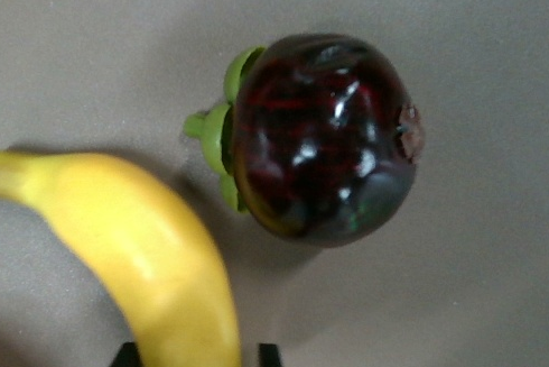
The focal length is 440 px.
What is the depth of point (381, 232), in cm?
17.0
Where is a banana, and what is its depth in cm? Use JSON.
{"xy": [122, 221], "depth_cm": 13.9}
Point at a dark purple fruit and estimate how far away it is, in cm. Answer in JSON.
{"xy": [328, 137], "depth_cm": 11.2}
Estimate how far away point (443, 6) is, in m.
0.15
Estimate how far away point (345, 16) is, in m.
0.15
